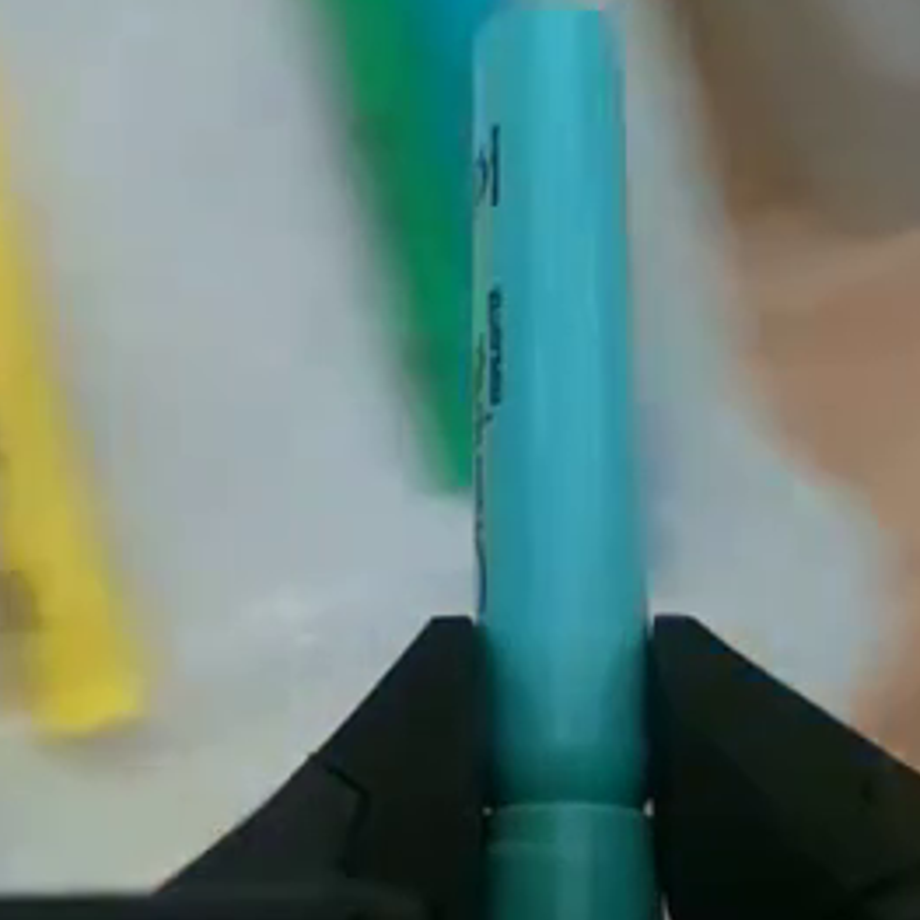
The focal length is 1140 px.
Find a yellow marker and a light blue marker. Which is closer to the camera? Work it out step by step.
Yellow marker: at (8, 369), depth ≈ 18.8 cm
Light blue marker: at (561, 407), depth ≈ 10.4 cm
Comparison: 10.4 < 18.8
Closer: light blue marker
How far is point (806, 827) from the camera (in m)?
0.066
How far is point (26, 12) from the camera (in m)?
0.202
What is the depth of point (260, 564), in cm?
21.7
